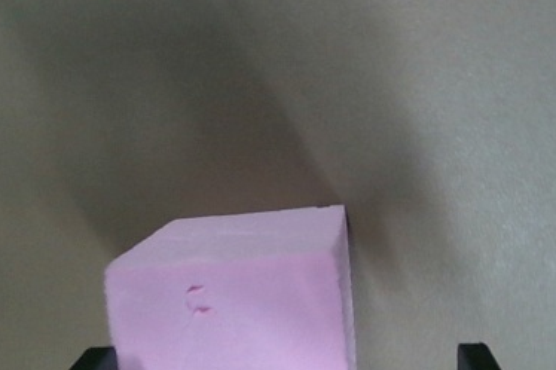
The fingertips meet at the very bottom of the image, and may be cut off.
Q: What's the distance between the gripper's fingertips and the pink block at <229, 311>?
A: The gap is 1.1 in.
